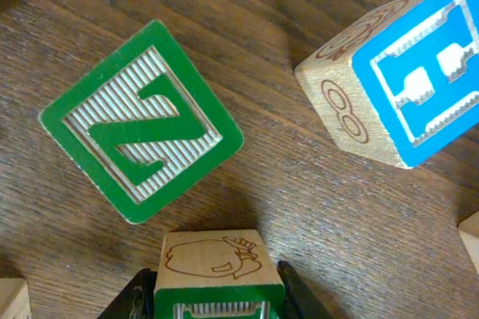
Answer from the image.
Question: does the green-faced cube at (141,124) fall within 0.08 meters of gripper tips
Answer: Yes

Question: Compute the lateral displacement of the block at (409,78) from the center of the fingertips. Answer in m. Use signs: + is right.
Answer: 0.043

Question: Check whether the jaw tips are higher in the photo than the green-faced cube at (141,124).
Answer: No

